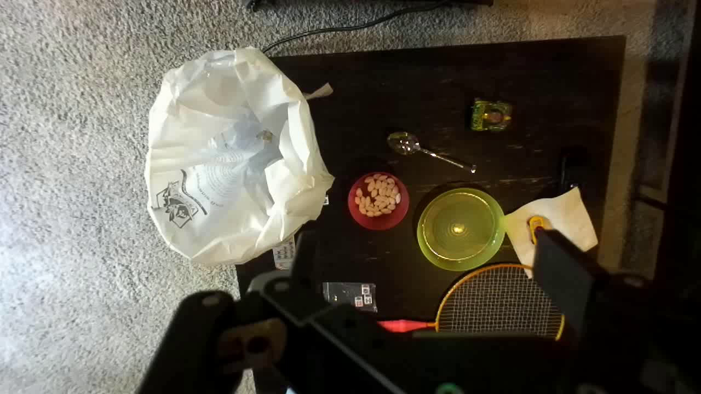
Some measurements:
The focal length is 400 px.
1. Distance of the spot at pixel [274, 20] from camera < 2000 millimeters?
yes
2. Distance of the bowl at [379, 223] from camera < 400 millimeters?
no
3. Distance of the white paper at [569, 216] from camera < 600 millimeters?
no
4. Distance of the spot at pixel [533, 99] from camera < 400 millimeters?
no
